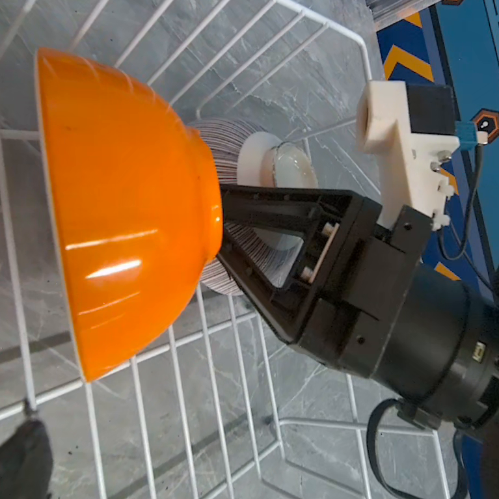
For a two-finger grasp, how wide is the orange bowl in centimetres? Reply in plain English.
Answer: Somewhere near 5.9 cm.
